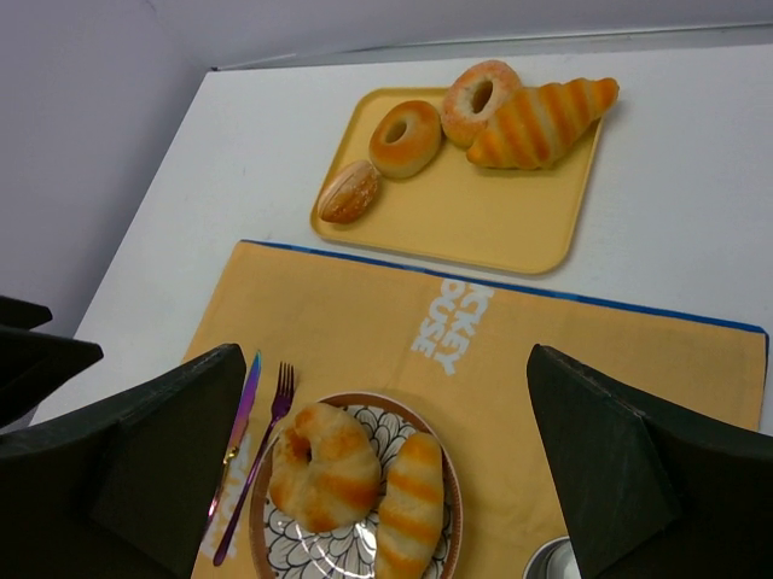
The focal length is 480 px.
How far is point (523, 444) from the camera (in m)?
0.404
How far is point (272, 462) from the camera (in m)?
0.460
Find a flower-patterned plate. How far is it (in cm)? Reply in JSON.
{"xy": [288, 551], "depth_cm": 43.4}
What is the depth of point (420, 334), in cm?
48.0
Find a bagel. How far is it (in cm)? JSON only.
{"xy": [326, 467], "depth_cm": 40.3}
